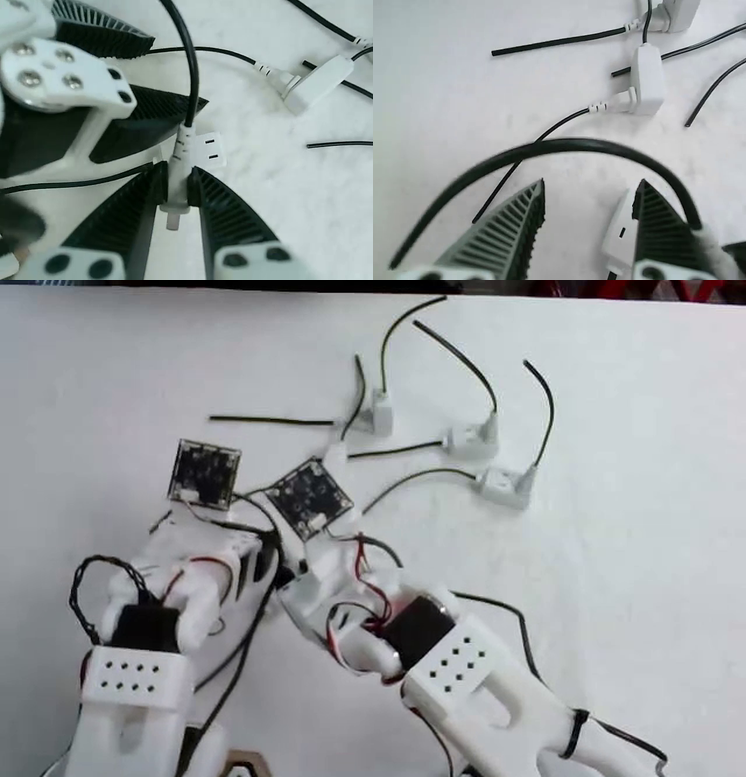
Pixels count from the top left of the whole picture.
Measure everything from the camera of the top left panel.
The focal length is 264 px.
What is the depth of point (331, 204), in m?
0.20
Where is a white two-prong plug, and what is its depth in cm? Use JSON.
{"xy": [173, 204], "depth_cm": 13.1}
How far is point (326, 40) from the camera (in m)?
0.25
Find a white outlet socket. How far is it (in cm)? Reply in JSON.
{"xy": [207, 149], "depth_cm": 22.0}
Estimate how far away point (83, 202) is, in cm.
21.8
